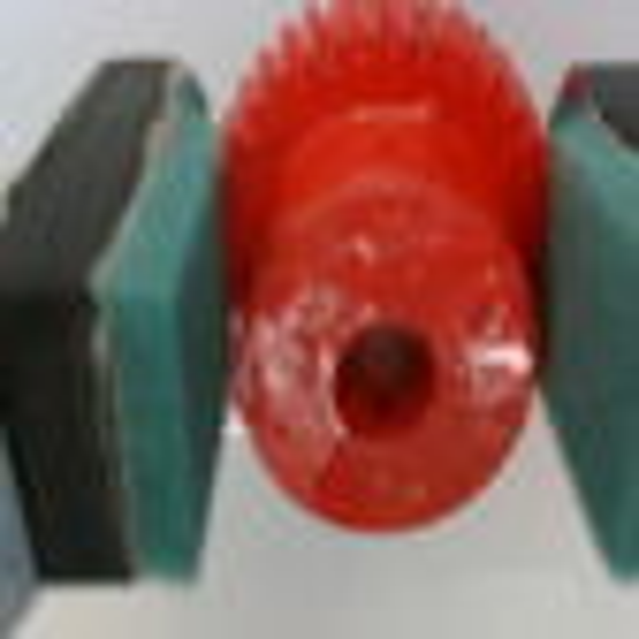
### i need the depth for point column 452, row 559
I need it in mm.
415 millimeters.

